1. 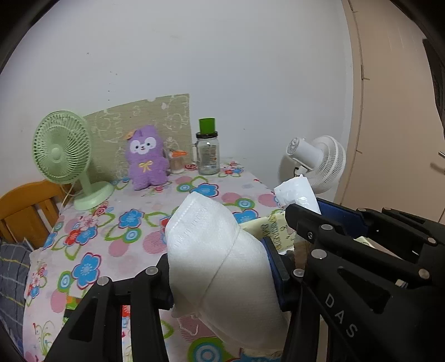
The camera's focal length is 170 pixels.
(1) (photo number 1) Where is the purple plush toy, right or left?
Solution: left
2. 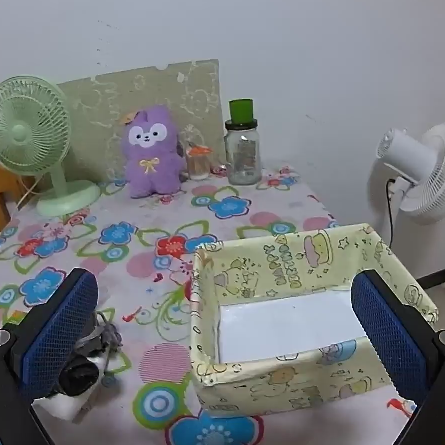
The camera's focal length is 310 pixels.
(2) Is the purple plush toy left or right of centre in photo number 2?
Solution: left
